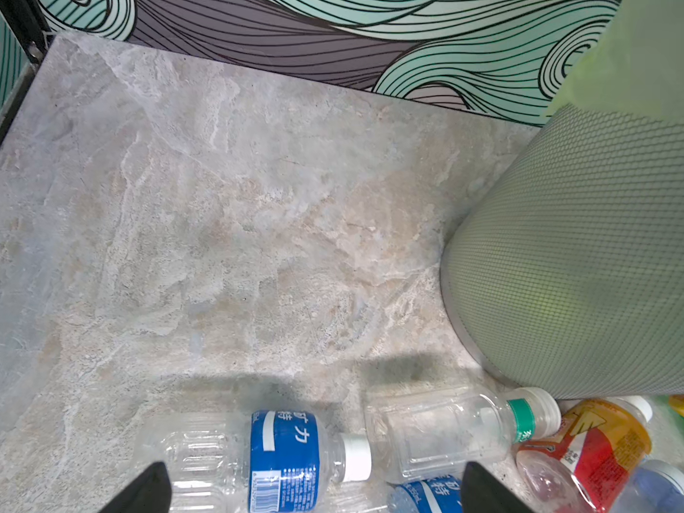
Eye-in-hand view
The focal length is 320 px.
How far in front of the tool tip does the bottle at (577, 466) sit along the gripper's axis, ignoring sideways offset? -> 10.3 centimetres
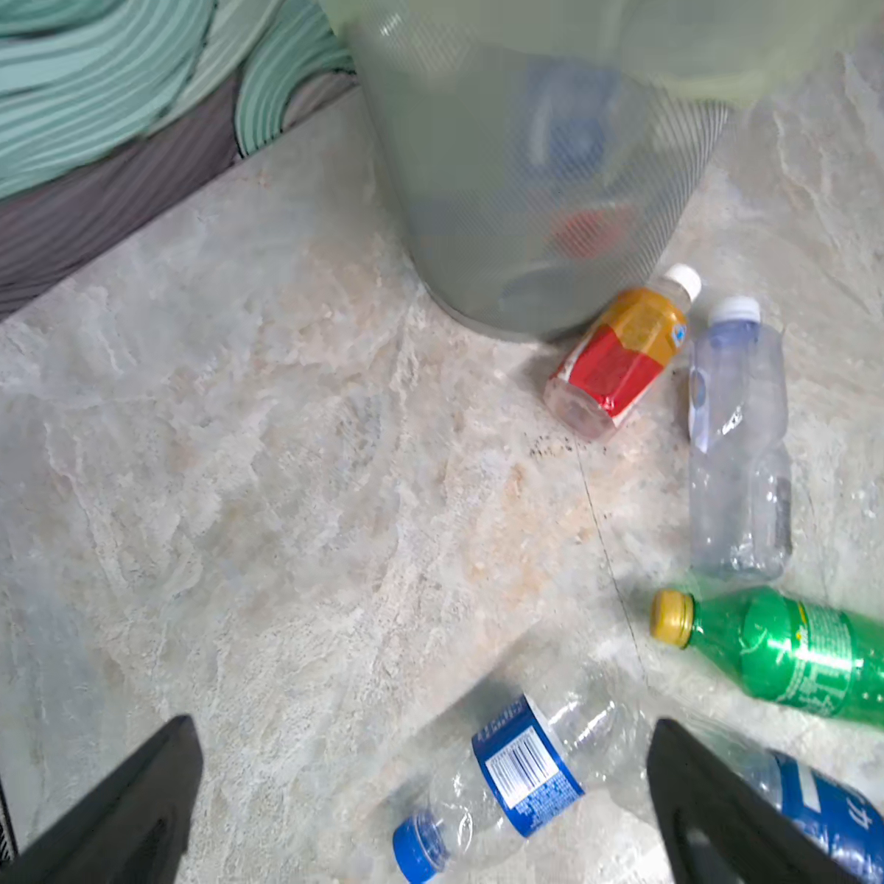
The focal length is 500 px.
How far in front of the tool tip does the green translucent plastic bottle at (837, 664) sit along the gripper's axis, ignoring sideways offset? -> 12.9 centimetres
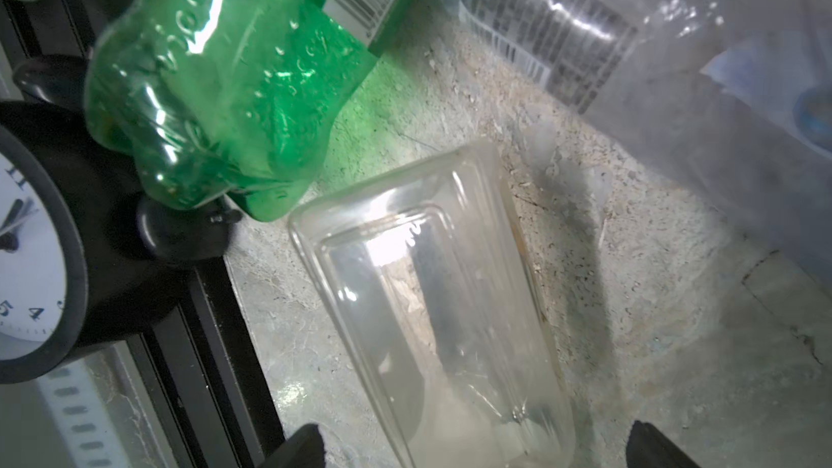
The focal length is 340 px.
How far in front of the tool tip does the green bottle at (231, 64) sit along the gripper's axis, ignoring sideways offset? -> 3.6 centimetres
